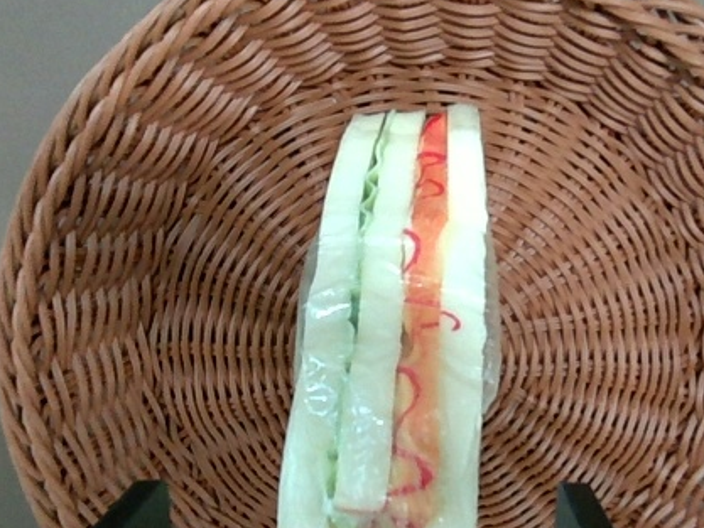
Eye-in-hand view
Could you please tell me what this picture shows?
A sandwich with green and orange-red fillings lies in a round brown wicker basket, with two dark gripper tips at the bottom edge.
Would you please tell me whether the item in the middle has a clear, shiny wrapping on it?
Yes, it has a clear, shiny wrapping.
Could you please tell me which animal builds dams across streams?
The beaver
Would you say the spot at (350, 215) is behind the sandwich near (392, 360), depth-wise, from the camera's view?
yes
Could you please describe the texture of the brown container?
It has a woven wicker texture.
